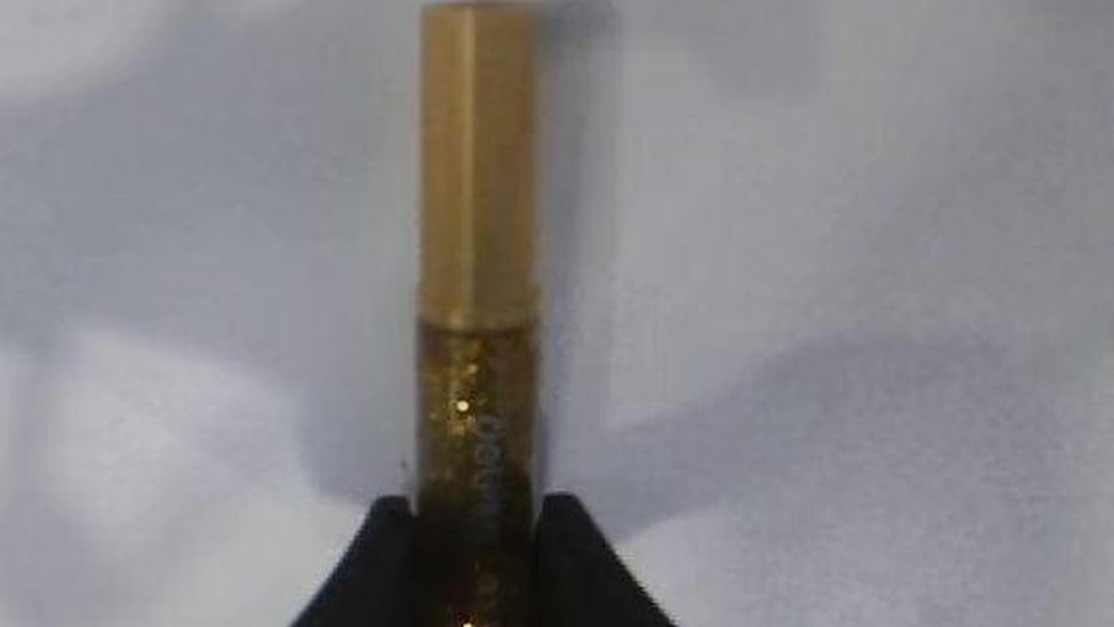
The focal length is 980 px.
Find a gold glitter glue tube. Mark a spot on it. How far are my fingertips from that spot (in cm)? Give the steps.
Where the fingertips would meet: at (470, 525), depth ≈ 12.1 cm
Gold glitter glue tube: at (476, 336), depth ≈ 10.4 cm
Forward = object depth - fingertip depth = 10.4 - 12.1 = -1.7 cm
Right of the fingertips ≈ 0.1 cm
Down from the fingertips ≈ -2.4 cm
Total distance = sqrt(forward^2 + right^2 + down^2) = sqrt((-1.7)^2 + 0.1^2 + (-2.4)^2) = 2.9 cm
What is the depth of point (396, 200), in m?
0.110
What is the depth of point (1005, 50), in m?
0.103
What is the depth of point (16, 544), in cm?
12.7
